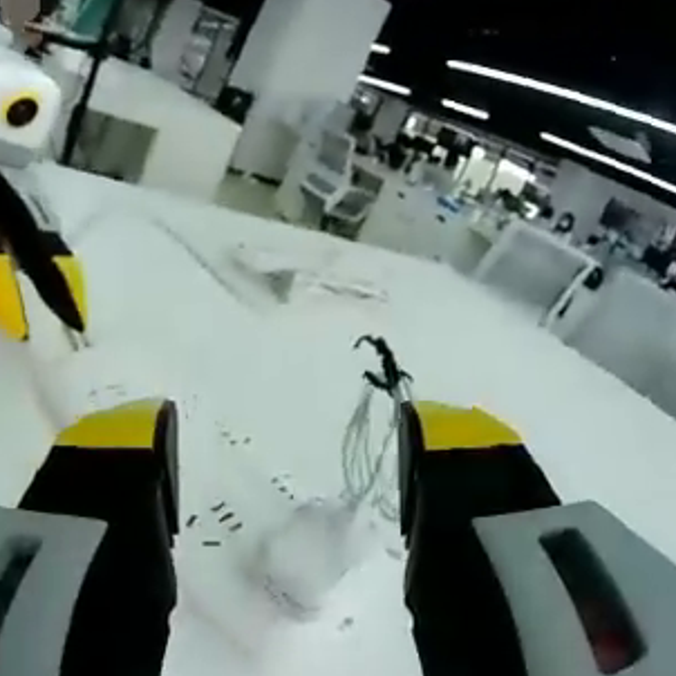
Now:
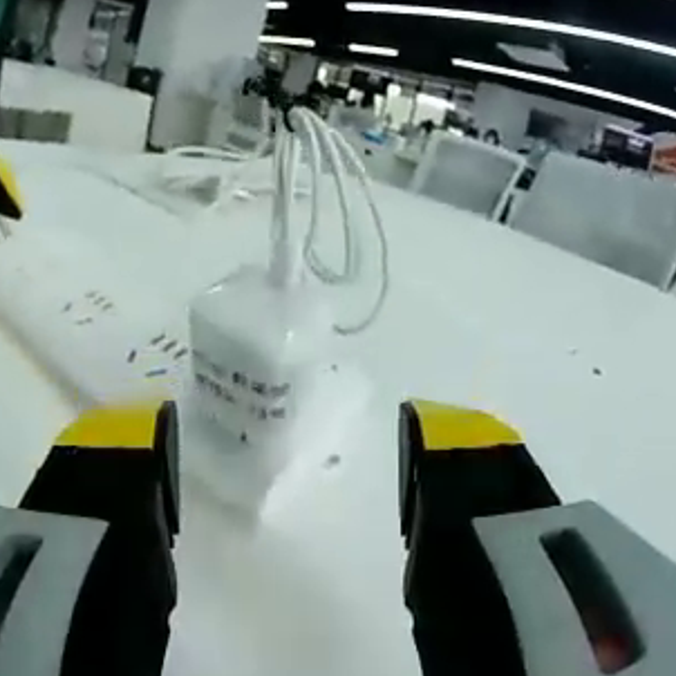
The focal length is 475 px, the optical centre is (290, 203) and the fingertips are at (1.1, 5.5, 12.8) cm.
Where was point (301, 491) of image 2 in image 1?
[314, 652]
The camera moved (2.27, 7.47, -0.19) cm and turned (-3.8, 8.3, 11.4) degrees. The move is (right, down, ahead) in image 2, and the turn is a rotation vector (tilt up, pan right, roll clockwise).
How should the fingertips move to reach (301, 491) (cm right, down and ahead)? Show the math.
In image 1: (314, 652)
Lens distortion: too large to triangulate
Depth ≈ 16.2 cm
Right of the camera ≈ 0.4 cm
Down from the camera ≈ 11.4 cm
Offset = (right, down, depth) − fingertips = (0.4, 11.4, 16.2) − (1.1, 5.5, 12.8) = (-0.7, 5.9, 3.4) cm
Between the fingers? no
